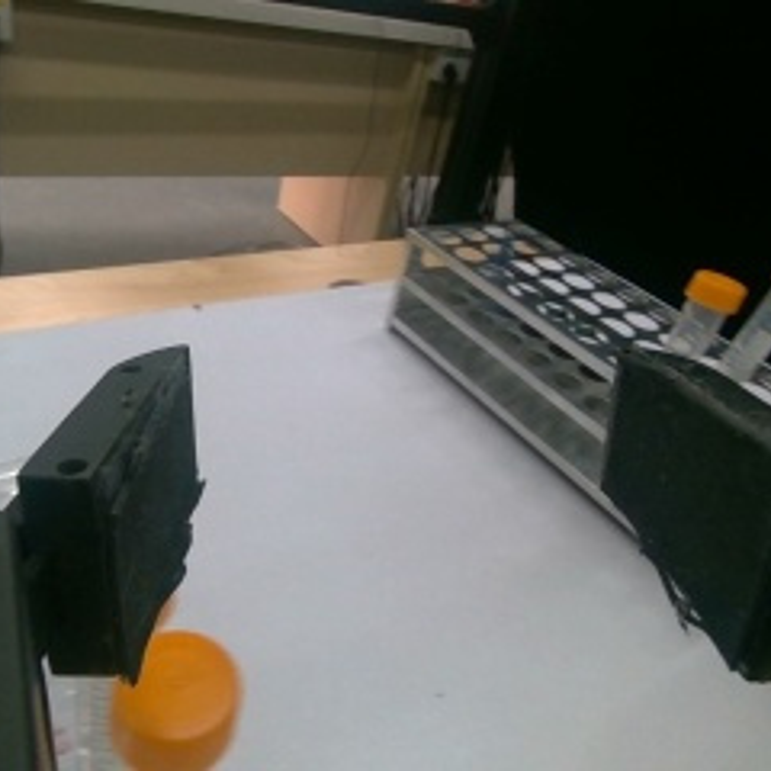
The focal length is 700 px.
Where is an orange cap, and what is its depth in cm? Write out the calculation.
Pixel: (171, 711)
Endpoints: (114, 700), (236, 700)
Size in the image = 236 - 114 = 122 px
True size ≈ 1.9 cm
Depth = focal length * true size / size in the image = 700 * 1.9 / 122 = 10.9 cm
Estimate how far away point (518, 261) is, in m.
0.42
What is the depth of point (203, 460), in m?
0.34
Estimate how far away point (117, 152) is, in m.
1.50
